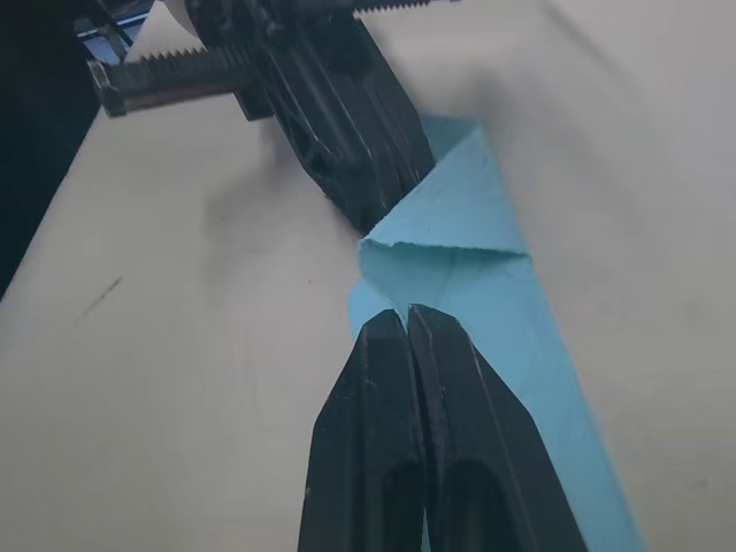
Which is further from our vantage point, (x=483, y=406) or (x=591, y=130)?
(x=591, y=130)

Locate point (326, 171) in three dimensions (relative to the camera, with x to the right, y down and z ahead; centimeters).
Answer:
(-1.1, -2.6, 11.7)

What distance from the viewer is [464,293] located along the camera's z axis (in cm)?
11.4

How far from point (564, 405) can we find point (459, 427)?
0.161ft

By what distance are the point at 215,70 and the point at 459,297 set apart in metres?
0.096

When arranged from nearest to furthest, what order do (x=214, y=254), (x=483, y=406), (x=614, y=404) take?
(x=483, y=406) < (x=614, y=404) < (x=214, y=254)

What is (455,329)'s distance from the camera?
0.080 m

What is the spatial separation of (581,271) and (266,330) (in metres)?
0.086

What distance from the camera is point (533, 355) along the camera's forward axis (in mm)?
104

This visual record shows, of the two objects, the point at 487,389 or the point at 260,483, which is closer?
the point at 487,389

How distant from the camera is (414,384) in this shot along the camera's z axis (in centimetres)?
7.0

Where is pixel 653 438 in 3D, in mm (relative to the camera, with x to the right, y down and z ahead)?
(61, 35, 94)

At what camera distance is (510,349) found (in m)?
0.106

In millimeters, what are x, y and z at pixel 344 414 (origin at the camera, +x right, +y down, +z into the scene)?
(-4, 21, 67)

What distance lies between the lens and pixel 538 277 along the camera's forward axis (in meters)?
0.115

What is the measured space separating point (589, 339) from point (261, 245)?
9.8 cm

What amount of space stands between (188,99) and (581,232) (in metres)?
0.120

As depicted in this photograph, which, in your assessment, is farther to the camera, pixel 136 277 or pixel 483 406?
pixel 136 277

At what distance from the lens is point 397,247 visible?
119 millimetres

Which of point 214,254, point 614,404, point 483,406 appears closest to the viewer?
point 483,406

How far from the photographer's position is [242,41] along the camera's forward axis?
13.2 centimetres

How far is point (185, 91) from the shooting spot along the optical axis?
13.0cm

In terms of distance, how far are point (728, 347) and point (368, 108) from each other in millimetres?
103
